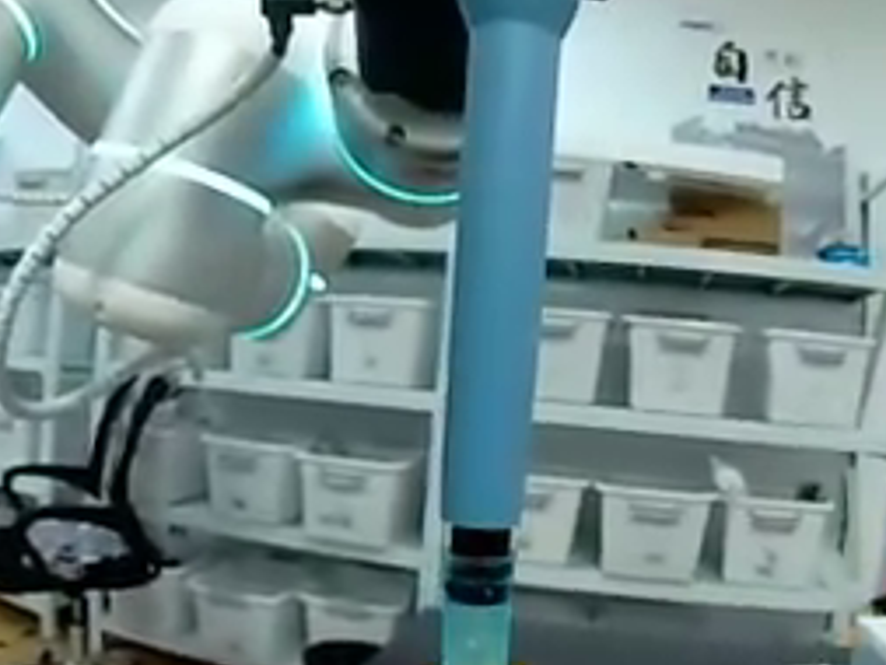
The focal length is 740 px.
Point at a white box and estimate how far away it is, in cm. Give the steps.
Position in the image: (684, 358)
Endpoints: (631, 362), (729, 370)
Apparent size = √((729 − 631)² + (370 − 362)²) = 98 px
Real size ≈ 24.9 cm
Depth = focal length × real size ÷ apparent size = 740 × 24.9 ÷ 98 = 188.0 cm
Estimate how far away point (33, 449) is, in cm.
222.6
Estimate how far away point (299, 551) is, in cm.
235.5
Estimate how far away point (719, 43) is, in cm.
224.8
